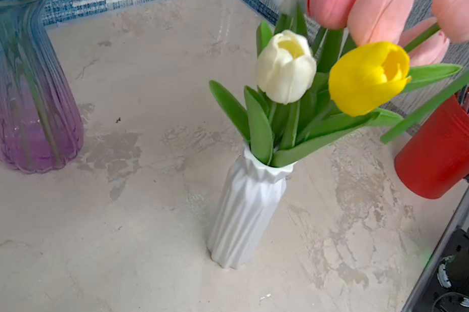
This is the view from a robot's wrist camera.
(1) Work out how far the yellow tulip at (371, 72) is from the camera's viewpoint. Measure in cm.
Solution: 18 cm
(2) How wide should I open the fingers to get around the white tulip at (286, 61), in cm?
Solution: 3 cm
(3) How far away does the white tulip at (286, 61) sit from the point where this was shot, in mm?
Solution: 186 mm
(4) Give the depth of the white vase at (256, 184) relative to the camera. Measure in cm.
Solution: 31 cm
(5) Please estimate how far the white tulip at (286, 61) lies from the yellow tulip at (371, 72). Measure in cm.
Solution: 5 cm
